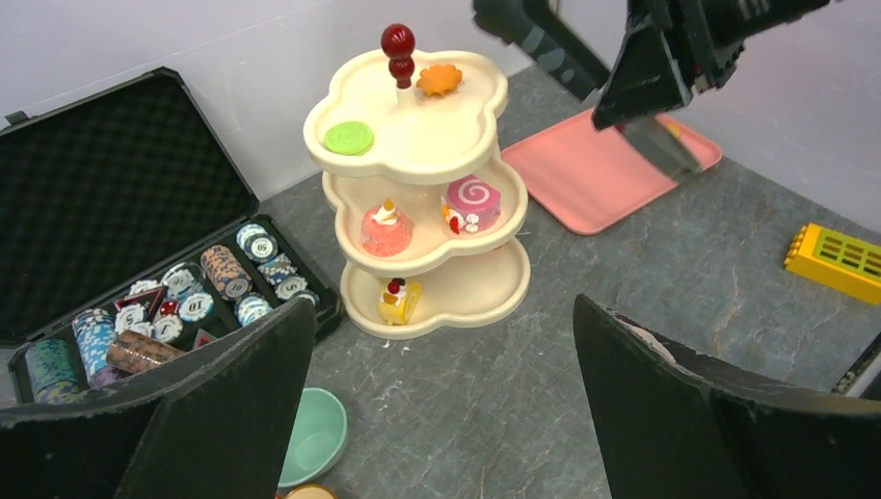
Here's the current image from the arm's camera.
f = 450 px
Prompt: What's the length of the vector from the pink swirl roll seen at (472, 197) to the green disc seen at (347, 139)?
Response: about 140mm

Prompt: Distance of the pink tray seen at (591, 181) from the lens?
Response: about 693mm

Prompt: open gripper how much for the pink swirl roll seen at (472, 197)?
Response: about 60mm

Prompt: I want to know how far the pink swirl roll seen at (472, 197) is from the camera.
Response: about 471mm

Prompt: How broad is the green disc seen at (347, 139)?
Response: about 44mm

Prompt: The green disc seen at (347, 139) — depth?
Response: about 407mm

